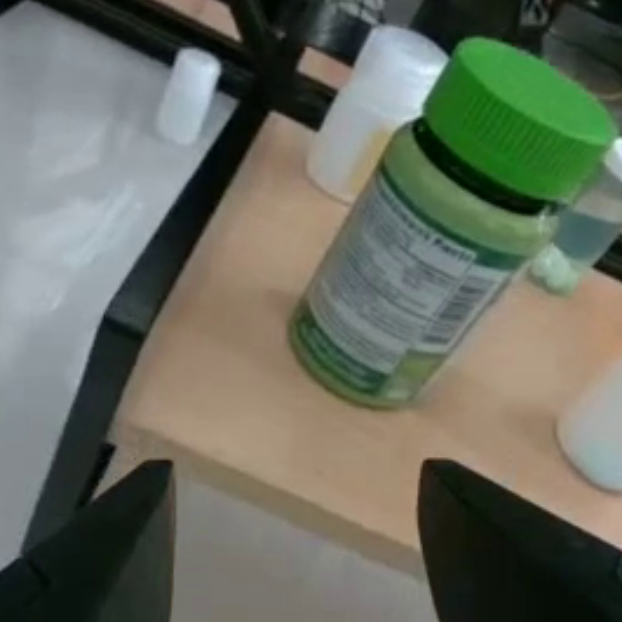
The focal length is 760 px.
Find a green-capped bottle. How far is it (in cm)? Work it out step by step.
Pixel: (451, 221)
Edges: (334, 393), (552, 66)
Size in the image = √((552 − 334)² + (393 − 66)²) = 393 px
Actual size ≈ 10.1 cm
Distance from the camera = focal length × actual size ÷ size in the image = 760 × 10.1 ÷ 393 = 19.5 cm
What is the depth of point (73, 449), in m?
0.20
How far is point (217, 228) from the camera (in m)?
0.26
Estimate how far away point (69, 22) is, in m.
0.64
